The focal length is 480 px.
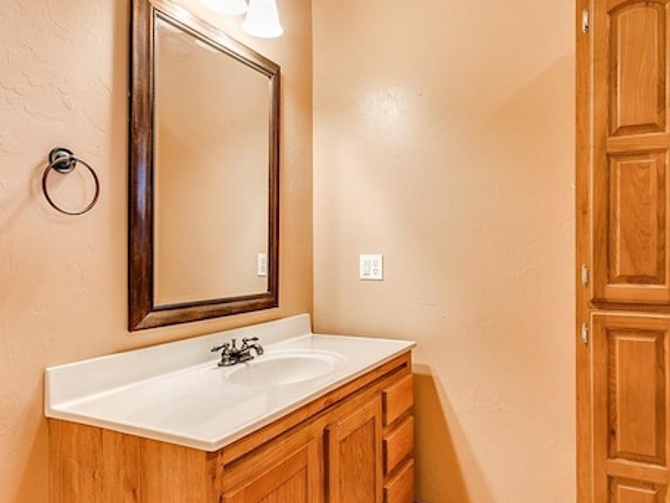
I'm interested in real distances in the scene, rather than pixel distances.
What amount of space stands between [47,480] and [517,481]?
1.69 metres

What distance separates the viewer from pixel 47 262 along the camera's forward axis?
52.5 inches

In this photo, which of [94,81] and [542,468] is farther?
[542,468]

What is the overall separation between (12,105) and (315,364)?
124 centimetres

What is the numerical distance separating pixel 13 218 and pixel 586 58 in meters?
1.65

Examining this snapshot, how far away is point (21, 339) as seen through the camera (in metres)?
1.27

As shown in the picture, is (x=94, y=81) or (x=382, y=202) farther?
(x=382, y=202)

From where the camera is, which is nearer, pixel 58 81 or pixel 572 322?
pixel 58 81

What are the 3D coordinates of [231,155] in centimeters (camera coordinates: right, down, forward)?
(-39, -37, 192)

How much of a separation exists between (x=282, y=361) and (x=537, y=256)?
1.10m

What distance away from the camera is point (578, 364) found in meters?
1.46

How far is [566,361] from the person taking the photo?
1864 mm

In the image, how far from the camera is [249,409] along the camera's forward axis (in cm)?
124

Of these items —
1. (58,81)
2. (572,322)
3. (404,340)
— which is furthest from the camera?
(404,340)

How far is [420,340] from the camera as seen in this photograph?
216 cm

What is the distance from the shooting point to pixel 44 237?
1327mm

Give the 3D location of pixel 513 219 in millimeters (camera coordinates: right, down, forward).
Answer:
(745, -130, 1964)

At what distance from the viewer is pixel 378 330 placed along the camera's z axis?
2.26m

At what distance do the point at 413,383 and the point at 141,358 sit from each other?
117 cm

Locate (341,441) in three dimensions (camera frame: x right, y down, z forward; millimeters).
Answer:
(25, 603, 1524)

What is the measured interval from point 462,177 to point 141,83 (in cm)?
127

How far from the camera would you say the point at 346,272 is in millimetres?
2343

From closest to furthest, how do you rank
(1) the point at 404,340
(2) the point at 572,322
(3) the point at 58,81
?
(3) the point at 58,81 → (2) the point at 572,322 → (1) the point at 404,340
